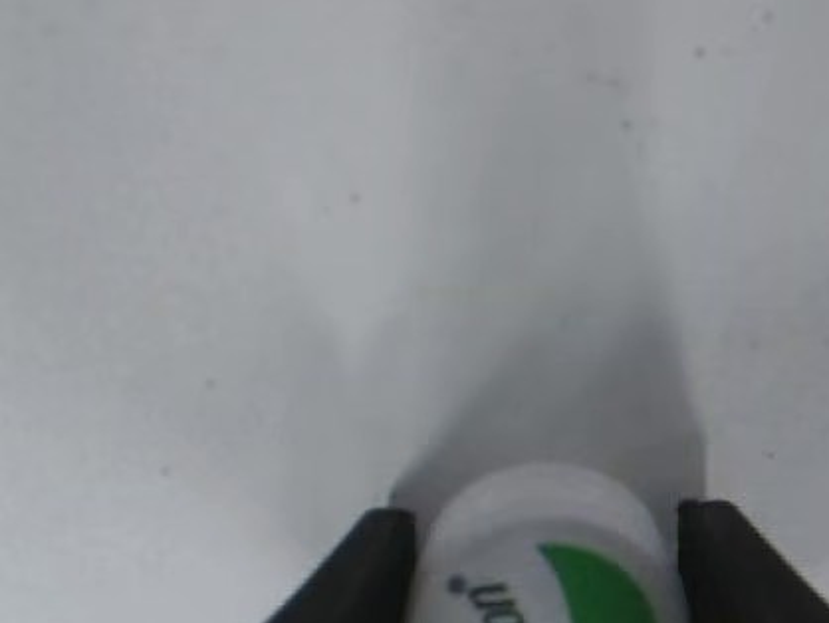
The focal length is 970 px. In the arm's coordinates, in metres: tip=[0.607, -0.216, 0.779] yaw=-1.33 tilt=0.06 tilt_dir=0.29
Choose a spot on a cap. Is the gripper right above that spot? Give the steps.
Cap: pixel (546, 610)
Spot straight below the gripper: (550, 581)
Error right in the picture ~ 0.000 m
Error up in the picture ~ 0.007 m (measured parallel to the ground, though from here the point appears below the landing spot)
Picture right, in the arm's axes = (cos(yaw), sin(yaw)) = (cos(-1.33), sin(-1.33)) = (0.238, -0.971)
Picture up, in the arm's axes = (-sin(yaw), cos(yaw)) = (0.971, 0.238)
Move = error right * picture right + error up * picture up = 0.000 * (0.238, -0.971) + 0.007 * (0.971, 0.238) = (0.007, 0.002) m
New position = tip + move = (0.607, -0.216) + (0.007, 0.002) = (0.614, -0.214) m
Length of the move = sqrt(0.007**2 + 0.002**2) = 0.007 m
Lined up (within 0.02 m)? 0.007 < 0.02, so yes
